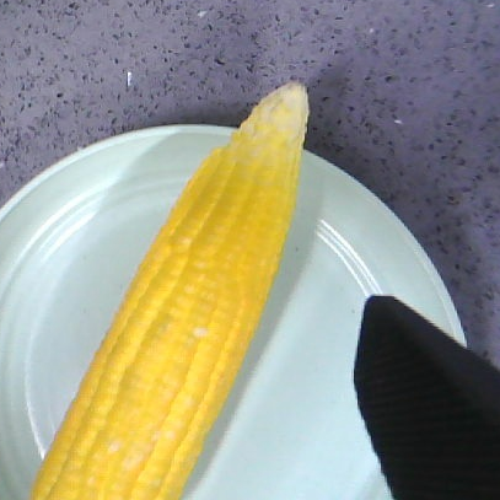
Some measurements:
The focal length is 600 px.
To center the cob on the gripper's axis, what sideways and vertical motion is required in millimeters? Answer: left by 5 mm, down by 56 mm
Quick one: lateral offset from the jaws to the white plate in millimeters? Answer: left by 49 mm
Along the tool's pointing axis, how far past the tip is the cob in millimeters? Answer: 54 mm
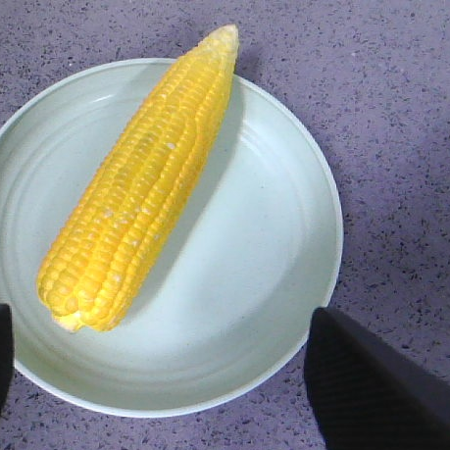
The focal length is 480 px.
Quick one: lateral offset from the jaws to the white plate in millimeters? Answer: right by 30 mm
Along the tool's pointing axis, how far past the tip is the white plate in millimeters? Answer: 114 mm
